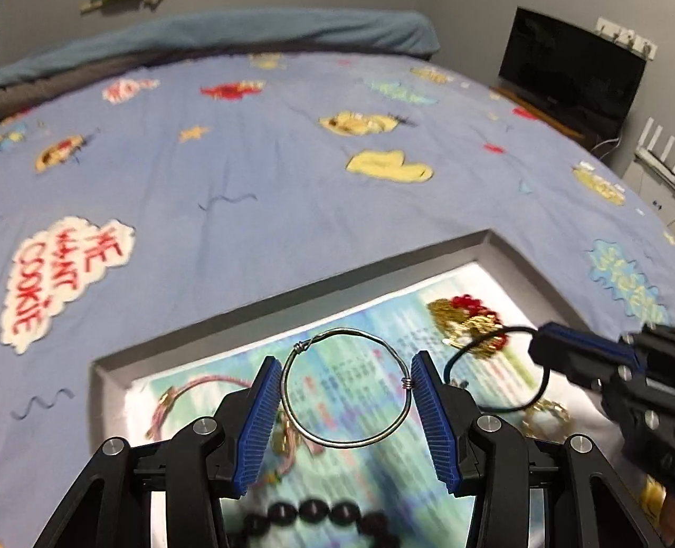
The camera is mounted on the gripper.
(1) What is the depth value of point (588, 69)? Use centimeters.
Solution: ~87.4 cm
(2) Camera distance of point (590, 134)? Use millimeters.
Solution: ~998 mm
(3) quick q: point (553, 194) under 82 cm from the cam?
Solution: yes
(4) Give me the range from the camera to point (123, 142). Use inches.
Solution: ~14.8 in
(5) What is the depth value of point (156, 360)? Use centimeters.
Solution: ~16.4 cm
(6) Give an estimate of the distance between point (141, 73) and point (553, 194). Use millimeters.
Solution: ~980 mm
